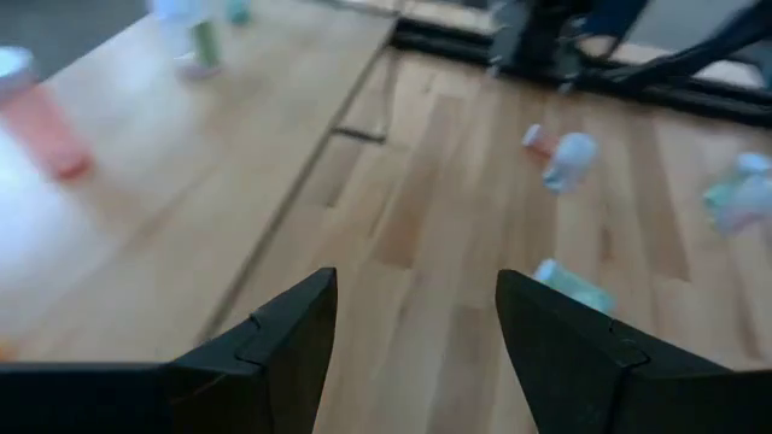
Question: To be centred horizontally in the shot, must the white cap near (22, 78) move to the right or to the left?
Answer: right

Question: The gripper won't move. Which way, right or left in this image, does the pink bottle near (30, 113) have to travel to get in line with it?
Answer: right

